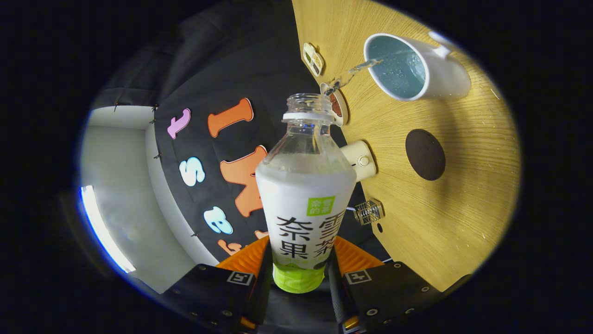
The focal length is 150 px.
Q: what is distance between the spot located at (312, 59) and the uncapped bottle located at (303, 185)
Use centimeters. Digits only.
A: 55.2
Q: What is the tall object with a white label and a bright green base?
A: A plastic bottle
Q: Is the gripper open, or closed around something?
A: Closed around a bottle
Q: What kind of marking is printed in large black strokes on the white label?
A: Chinese characters
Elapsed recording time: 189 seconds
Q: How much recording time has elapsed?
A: 189 seconds
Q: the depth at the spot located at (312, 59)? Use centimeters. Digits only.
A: 37.8
